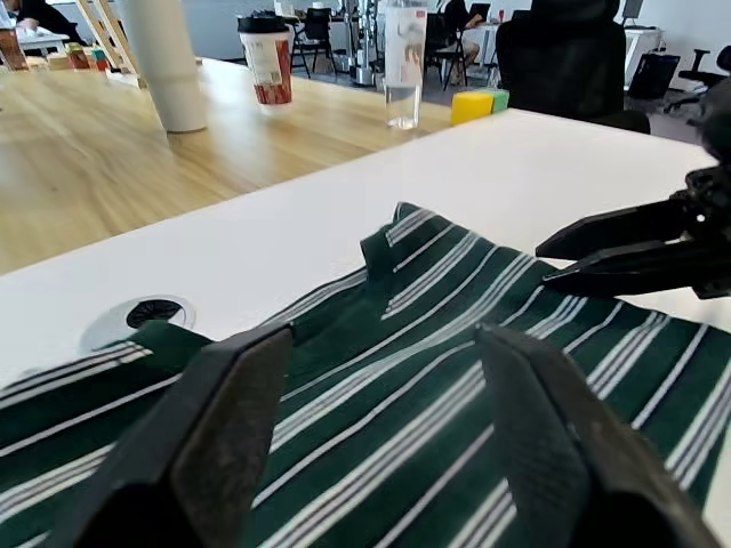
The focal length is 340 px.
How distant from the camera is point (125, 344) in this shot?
17.1cm

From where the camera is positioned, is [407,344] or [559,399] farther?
[407,344]

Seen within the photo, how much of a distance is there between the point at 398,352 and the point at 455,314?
0.158 ft

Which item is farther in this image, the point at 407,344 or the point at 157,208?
the point at 157,208

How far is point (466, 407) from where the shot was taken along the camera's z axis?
0.170 metres

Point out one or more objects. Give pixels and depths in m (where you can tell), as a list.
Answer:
- glass (404, 64)
- fabric (456, 376): 0.182 m
- paper cup (265, 57): 0.546 m
- white cylinder (167, 57)

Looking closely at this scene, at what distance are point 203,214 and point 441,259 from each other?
0.705 ft

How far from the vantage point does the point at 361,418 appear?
0.547ft

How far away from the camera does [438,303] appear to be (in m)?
0.226

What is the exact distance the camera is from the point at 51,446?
0.148 m

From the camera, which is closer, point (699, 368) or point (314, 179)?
point (699, 368)

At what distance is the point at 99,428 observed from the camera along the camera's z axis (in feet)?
0.511

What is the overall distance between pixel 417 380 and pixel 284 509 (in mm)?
83

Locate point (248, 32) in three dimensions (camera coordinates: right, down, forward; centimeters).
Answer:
(-19.0, -40.4, 52.8)

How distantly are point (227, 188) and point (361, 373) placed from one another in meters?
0.288

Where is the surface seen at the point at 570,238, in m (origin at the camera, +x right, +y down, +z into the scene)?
(0.129, -0.039, 0.227)

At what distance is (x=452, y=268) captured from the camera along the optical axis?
0.795ft

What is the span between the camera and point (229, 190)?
0.371 meters
